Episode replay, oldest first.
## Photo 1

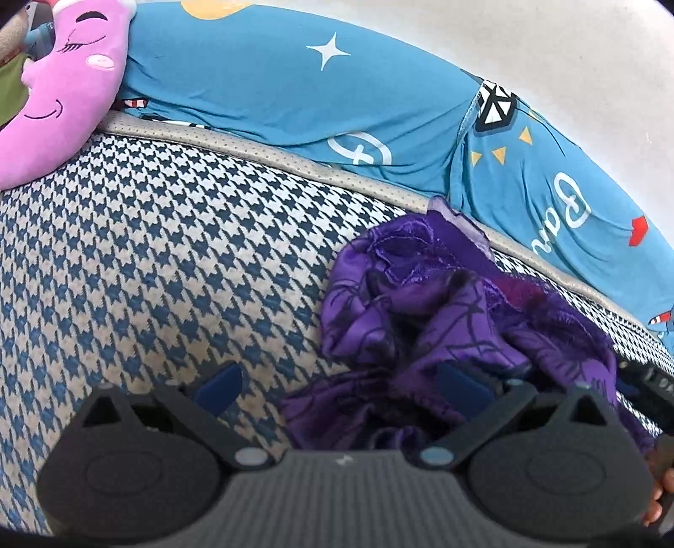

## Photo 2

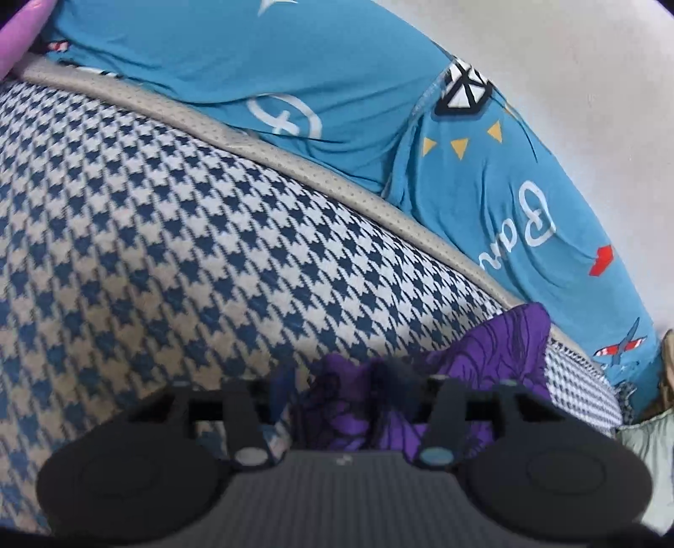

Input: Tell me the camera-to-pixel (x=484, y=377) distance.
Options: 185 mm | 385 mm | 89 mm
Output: 185 mm
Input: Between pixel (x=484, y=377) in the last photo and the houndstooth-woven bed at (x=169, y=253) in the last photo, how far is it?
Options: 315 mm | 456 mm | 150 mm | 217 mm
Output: 217 mm
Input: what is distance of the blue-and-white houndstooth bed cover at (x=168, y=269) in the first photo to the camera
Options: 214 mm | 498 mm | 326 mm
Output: 214 mm
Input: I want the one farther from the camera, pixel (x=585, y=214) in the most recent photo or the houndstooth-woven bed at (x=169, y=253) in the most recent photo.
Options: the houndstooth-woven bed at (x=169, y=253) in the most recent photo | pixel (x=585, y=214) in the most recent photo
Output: pixel (x=585, y=214) in the most recent photo
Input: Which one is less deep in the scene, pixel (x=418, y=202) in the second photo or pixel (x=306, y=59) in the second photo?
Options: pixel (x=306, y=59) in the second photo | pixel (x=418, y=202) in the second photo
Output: pixel (x=306, y=59) in the second photo
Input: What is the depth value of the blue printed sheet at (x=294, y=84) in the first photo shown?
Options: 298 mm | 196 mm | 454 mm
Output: 298 mm
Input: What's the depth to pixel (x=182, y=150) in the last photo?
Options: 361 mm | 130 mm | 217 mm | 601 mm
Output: 217 mm
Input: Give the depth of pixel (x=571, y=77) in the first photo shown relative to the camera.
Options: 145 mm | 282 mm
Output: 282 mm
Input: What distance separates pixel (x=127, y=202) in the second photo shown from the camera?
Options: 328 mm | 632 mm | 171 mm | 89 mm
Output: 171 mm
